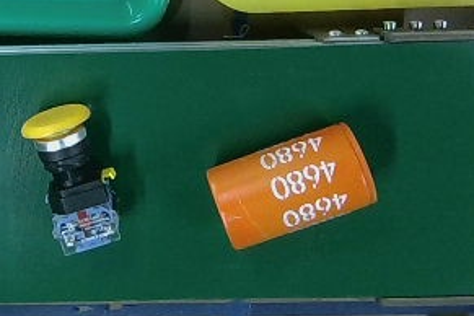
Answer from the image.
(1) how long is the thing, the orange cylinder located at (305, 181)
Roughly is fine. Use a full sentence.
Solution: Based on the photo, the length of the orange cylinder located at (305, 181) is estimated at 8 cm.
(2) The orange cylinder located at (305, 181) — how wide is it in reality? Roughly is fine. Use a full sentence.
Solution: To fit around the orange cylinder located at (305, 181), the fingers should spread 5 cm.
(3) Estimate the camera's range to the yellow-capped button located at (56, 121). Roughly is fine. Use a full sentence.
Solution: Relative to the camera, the yellow-capped button located at (56, 121) sits at a depth of 42 cm.
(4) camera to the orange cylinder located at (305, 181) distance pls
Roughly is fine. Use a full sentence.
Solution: The z-distance from the camera to the orange cylinder located at (305, 181) is 41 cm.
